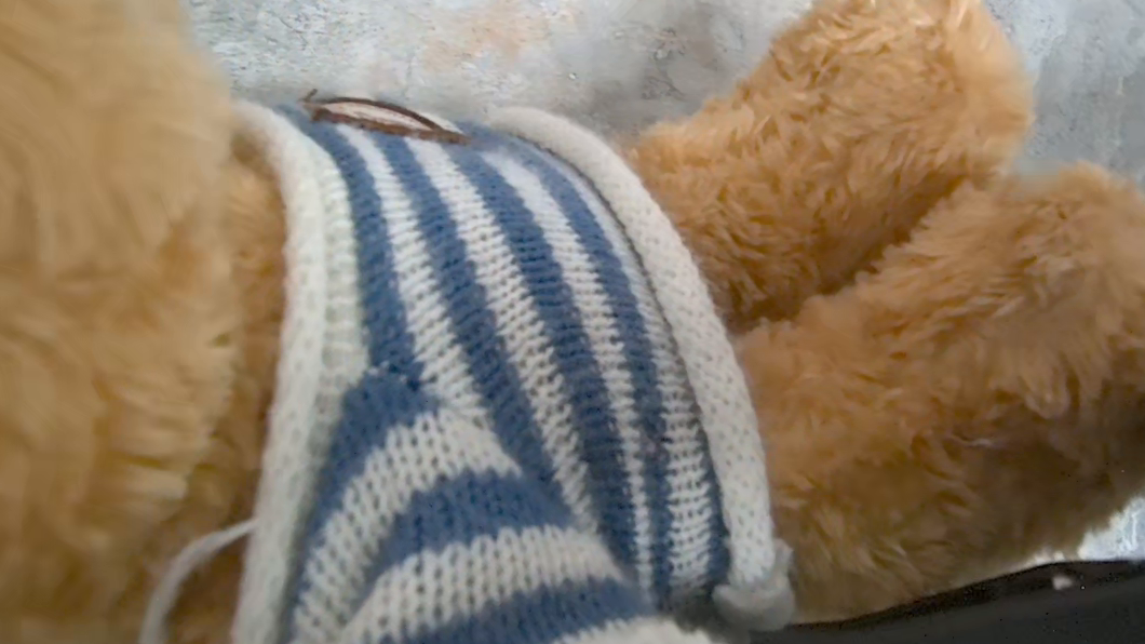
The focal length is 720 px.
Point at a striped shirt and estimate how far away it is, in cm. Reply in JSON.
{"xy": [510, 500], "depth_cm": 9.1}
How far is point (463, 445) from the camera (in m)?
0.093
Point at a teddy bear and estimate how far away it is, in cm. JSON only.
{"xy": [301, 429], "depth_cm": 8.7}
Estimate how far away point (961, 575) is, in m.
0.126
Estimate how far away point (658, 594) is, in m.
0.110
